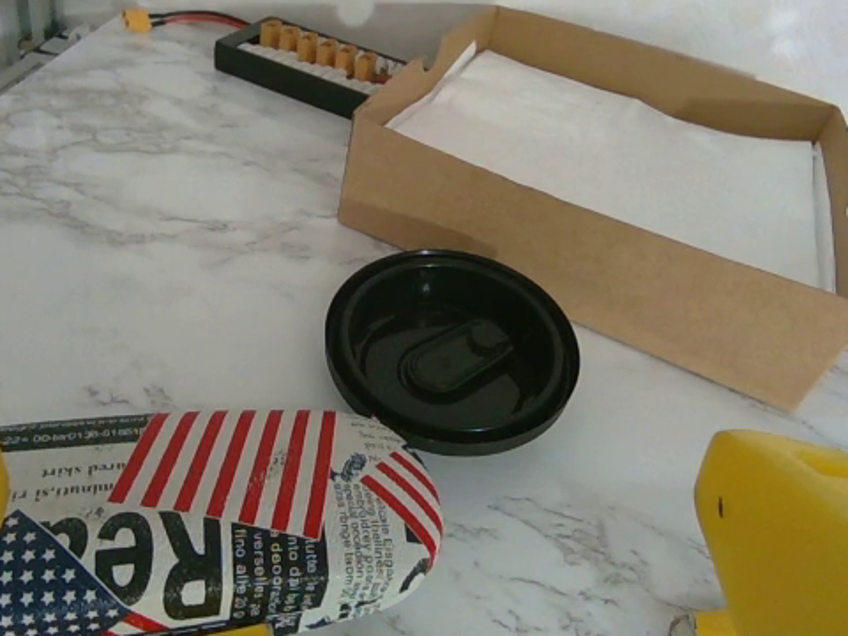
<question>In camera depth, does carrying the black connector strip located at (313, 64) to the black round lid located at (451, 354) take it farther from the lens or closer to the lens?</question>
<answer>closer</answer>
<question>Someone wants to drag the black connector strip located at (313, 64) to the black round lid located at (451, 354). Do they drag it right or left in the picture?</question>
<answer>right</answer>
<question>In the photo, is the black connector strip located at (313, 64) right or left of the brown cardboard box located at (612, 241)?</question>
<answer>left</answer>
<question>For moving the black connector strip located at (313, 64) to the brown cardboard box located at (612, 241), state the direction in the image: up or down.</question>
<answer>down</answer>
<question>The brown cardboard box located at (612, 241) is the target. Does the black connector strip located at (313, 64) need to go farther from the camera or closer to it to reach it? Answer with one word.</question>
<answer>closer</answer>
